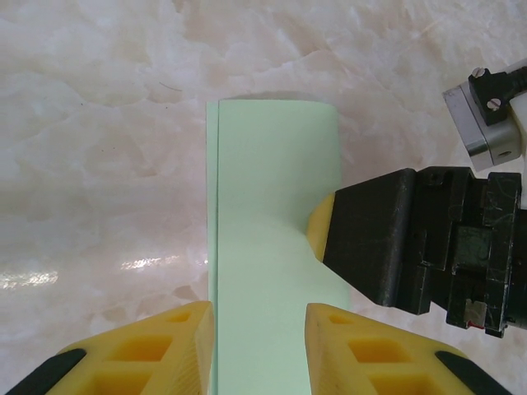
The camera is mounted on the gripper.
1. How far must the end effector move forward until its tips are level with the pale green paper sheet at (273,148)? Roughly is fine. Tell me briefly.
15 centimetres from the fingertips.
